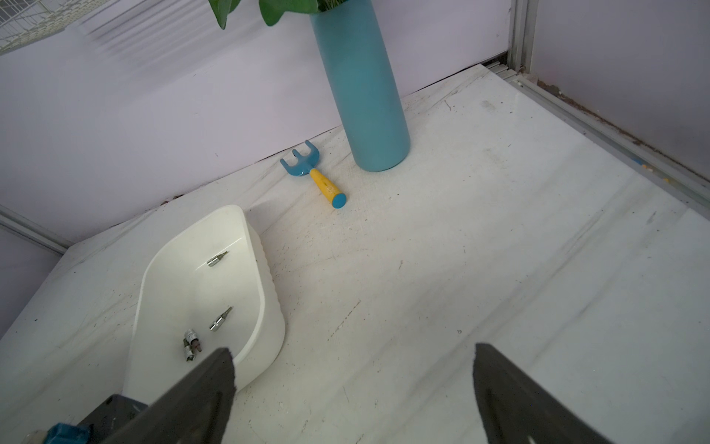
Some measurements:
**Along the gripper's pointing direction, would the yellow handle lie beyond a 400 millimeters advance? True or false?**
False

**Is the yellow handle on the left or right of the gripper as seen in the photo?**
Left

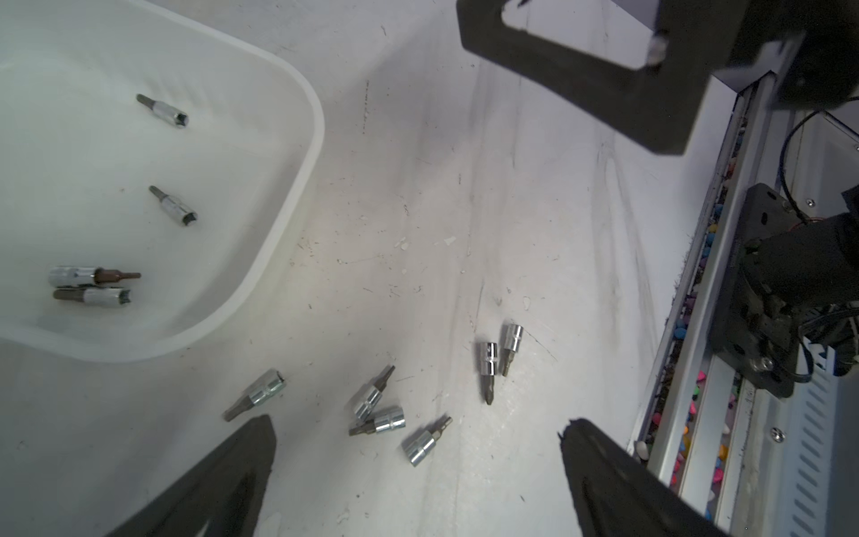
**Along the gripper's pointing direction, would the plain white plastic storage box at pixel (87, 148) lie beyond a 300 millimeters advance? True or false?**
False

**Is the plain white plastic storage box on the left or right of the gripper as seen in the photo?**
Left

